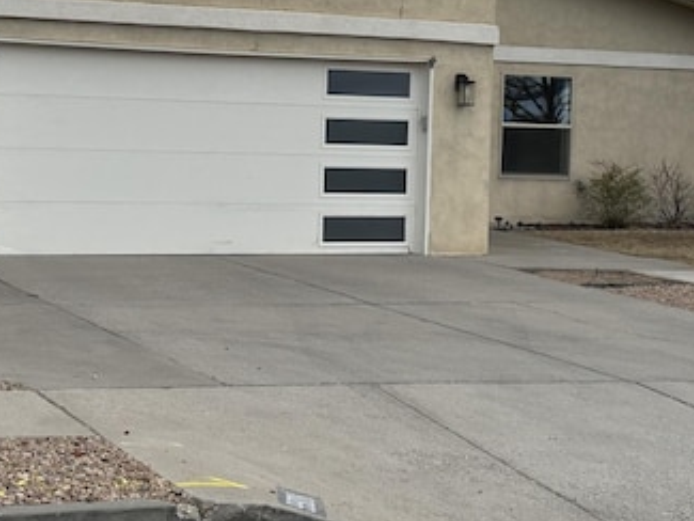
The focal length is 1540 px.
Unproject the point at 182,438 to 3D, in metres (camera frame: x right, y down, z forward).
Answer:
(-0.89, 0.96, 8.33)

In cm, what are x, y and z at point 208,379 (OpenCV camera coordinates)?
(-91, 77, 1011)

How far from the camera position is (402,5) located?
59.5 feet

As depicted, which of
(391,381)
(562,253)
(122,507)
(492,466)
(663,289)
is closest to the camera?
(122,507)

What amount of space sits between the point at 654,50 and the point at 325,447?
17143 mm

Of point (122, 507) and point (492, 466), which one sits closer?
point (122, 507)

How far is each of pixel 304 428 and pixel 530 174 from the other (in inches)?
609

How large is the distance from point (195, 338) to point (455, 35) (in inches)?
306

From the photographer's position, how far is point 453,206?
61.4 ft

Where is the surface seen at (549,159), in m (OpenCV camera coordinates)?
(3.17, -1.59, 24.03)

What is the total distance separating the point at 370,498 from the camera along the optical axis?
7693 millimetres

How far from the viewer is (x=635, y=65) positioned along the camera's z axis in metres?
24.3

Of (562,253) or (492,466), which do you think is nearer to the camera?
(492,466)

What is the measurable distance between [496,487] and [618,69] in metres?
17.0

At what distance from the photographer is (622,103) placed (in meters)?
24.3

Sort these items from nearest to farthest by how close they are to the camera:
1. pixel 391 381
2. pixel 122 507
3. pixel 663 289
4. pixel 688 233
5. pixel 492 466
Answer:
pixel 122 507, pixel 492 466, pixel 391 381, pixel 663 289, pixel 688 233

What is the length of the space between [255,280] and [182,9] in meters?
3.55

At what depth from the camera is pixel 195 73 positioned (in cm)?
1741

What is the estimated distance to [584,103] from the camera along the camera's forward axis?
78.8 ft

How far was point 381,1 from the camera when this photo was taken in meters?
18.0

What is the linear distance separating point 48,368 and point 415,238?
9.02m

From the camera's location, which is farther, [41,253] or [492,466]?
[41,253]

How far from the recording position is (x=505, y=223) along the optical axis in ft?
77.7
